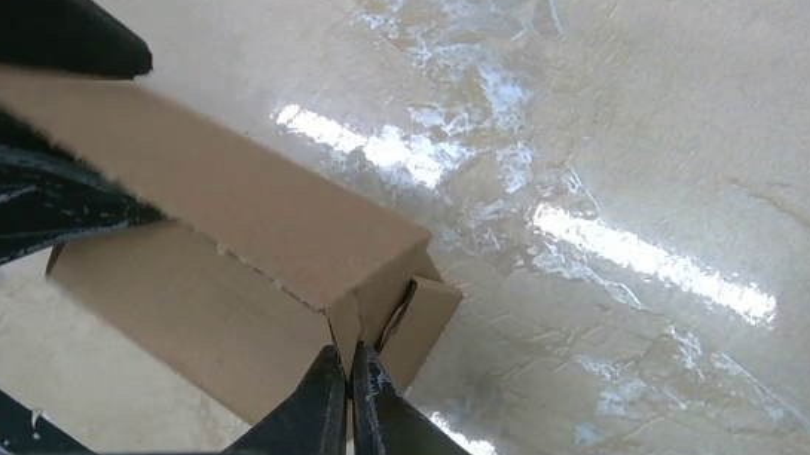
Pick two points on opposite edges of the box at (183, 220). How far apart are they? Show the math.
Physical size ≈ 6.8 cm
Opposite edges: (125, 334), (229, 131)
Apparent size = √((229 − 125)² + (334 − 131)²) = 228 px
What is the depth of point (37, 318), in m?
0.318
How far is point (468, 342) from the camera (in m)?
0.247
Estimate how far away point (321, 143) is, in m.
0.271
